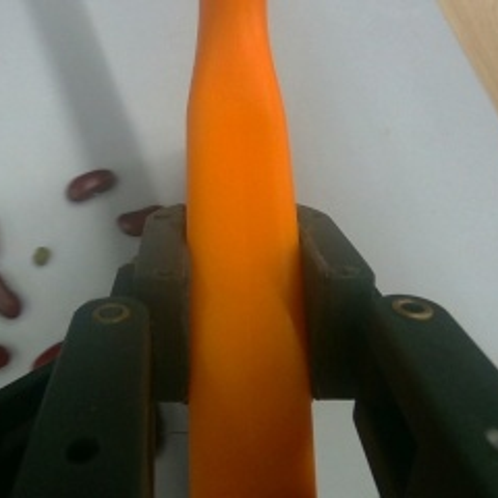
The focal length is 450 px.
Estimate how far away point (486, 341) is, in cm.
18.1
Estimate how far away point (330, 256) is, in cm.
7.8
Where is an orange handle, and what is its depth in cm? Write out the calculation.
Pixel: (252, 440)
Edges: (189, 249), (297, 248)
Size in the image = √((297 - 189)² + (249 - 248)²) = 108 px
Physical size ≈ 1.9 cm
Distance from the camera = focal length × physical size / size in the image = 450 × 1.9 / 108 = 7.9 cm
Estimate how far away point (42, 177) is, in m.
0.14
